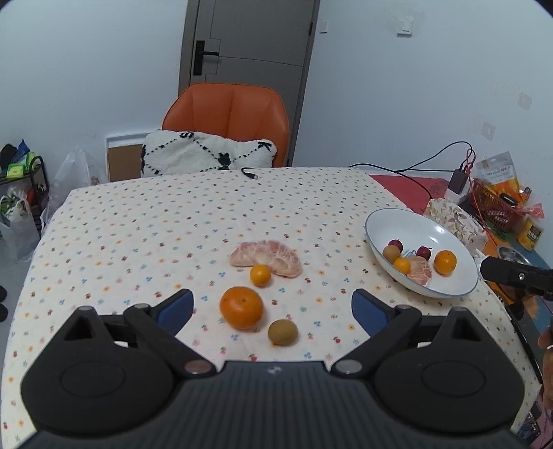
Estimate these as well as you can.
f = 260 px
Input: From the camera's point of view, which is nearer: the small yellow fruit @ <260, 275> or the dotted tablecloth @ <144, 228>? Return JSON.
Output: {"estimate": "small yellow fruit"}
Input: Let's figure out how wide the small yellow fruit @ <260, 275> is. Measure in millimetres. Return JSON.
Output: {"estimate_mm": 25}
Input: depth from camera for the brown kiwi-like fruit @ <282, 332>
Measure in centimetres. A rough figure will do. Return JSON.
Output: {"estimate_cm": 22}
